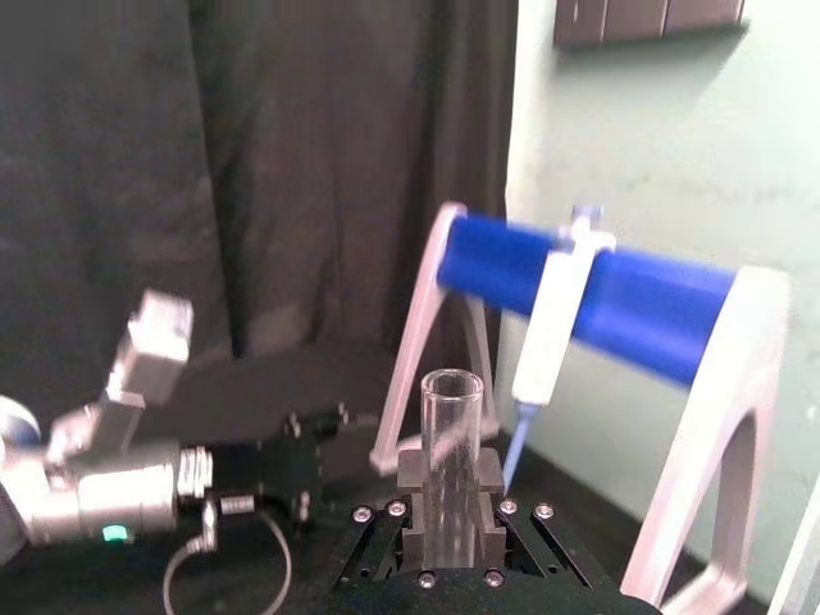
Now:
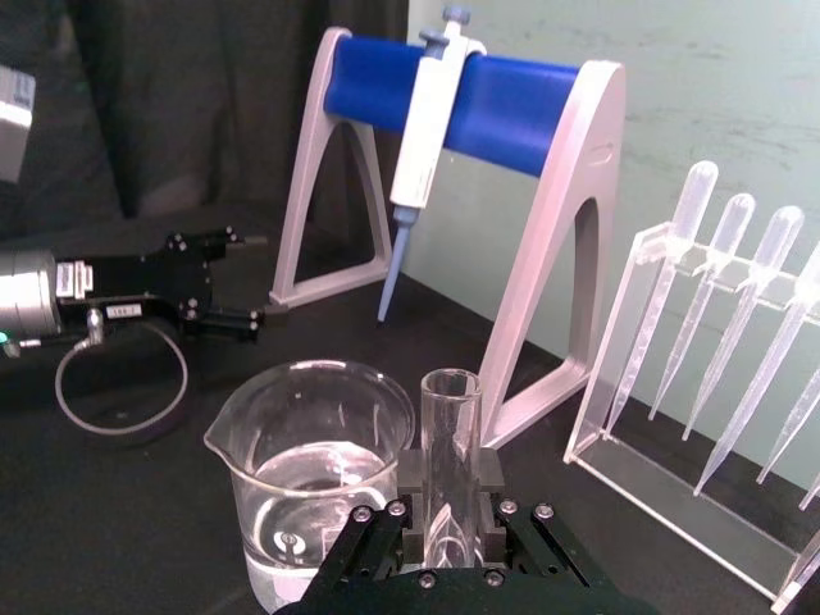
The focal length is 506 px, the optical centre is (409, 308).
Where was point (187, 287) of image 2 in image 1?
[301, 481]
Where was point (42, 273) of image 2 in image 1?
[168, 467]
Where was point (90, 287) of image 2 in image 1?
[209, 480]
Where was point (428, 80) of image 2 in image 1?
[556, 274]
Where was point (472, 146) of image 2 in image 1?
[602, 342]
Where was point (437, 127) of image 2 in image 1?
[565, 321]
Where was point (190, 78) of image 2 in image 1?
[304, 232]
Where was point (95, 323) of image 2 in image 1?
[210, 523]
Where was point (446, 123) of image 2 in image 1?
[574, 316]
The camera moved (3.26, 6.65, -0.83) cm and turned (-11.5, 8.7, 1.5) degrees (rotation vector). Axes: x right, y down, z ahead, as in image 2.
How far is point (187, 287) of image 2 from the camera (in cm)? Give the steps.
Match in image 1: (301, 481)
Lens distortion: small
Without the rotation = (301, 481) rotated by (11.5, -8.7, -1.5) degrees = (228, 382)
Shift in y = 382 - 287 = 95 px
Pixels from centre = 382 - 308 = 74 px
Depth = (focal length * move down - pixels from centre * move ahead) / shift = (506 * 6.65 - 74 * (-0.83)) / 95 = (3364.9 - (-61.42)) / 95 = 3426.32 / 95 = 36.1 cm
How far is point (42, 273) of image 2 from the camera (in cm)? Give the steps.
Match in image 1: (168, 467)
Lens distortion: small
Without the rotation = (168, 467) rotated by (11.5, -8.7, -1.5) degrees = (83, 377)
Shift in y = 377 - 273 = 104 px
Pixels from centre = 377 - 308 = 69 px
Depth = (focal length * move down - pixels from centre * move ahead) / shift = (506 * 6.65 - 69 * (-0.83)) / 104 = (3364.9 - (-57.27)) / 104 = 3422.17 / 104 = 32.9 cm
